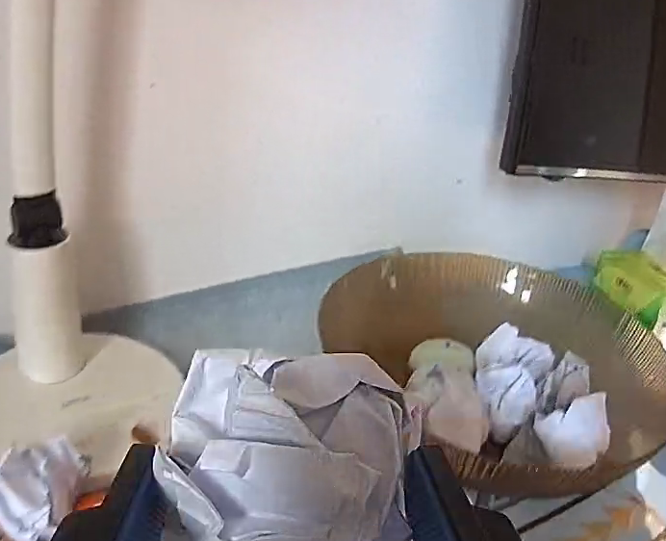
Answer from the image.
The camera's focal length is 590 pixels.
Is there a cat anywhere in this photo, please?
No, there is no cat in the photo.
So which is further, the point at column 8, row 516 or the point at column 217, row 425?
the point at column 8, row 516
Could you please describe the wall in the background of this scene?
A plain, pale wall
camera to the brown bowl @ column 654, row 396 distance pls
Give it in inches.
14.9 inches
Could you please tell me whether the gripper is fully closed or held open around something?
Held open around something
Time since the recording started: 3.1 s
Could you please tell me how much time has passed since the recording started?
3.1 s
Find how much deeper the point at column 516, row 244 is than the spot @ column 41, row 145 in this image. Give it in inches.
13.7 inches
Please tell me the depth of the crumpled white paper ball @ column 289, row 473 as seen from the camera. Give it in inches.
3.7 inches
